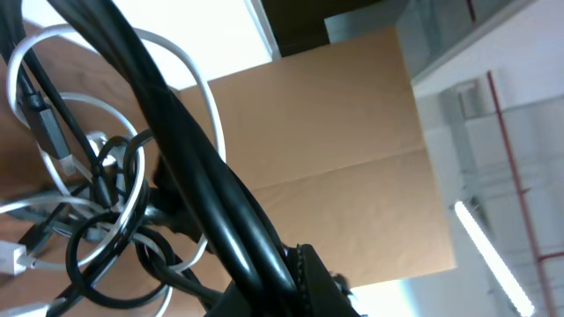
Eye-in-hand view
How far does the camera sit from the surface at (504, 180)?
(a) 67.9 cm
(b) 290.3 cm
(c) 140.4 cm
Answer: (b)
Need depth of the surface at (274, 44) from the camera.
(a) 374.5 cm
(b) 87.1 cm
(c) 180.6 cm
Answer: (b)
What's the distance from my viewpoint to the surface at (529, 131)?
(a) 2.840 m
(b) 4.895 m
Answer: (a)
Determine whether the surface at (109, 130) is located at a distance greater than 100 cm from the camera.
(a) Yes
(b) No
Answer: (b)
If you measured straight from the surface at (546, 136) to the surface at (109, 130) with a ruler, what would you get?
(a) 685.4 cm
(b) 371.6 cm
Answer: (b)
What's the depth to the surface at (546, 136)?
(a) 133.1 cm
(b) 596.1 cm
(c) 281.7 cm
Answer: (c)
